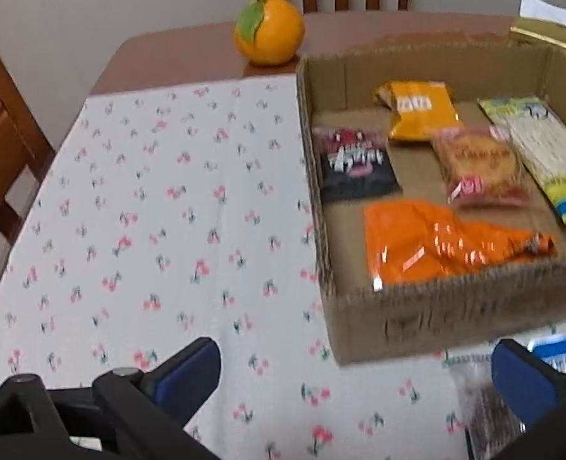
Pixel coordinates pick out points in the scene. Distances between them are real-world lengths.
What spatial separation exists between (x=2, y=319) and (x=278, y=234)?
0.230m

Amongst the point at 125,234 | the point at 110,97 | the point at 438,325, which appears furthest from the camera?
the point at 110,97

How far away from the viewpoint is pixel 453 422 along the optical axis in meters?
0.236

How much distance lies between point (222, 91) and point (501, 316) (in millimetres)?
360

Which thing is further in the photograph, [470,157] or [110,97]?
[110,97]

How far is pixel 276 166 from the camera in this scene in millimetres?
391

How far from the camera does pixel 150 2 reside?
1.183 meters

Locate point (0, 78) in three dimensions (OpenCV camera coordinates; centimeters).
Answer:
(-31.0, -15.9, 42.2)

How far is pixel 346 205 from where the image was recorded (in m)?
0.331

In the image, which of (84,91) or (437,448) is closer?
(437,448)

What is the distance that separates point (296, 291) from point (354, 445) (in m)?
0.109

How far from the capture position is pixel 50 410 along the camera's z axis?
0.080 meters

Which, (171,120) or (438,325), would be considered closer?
(438,325)

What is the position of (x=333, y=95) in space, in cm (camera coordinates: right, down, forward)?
(4.3, -11.9, 40.5)

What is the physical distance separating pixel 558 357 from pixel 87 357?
29.4 centimetres

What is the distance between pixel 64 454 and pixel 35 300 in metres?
0.307

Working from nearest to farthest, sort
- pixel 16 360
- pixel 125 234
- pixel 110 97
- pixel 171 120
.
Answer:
pixel 16 360
pixel 125 234
pixel 171 120
pixel 110 97

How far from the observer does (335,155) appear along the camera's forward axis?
344 millimetres

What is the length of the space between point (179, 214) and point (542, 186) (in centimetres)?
28.0

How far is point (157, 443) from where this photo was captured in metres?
0.072

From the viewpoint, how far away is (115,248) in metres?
0.352

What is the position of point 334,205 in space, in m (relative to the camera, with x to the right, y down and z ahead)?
(0.036, -0.017, 0.332)

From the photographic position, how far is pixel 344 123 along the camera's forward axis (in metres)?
0.403
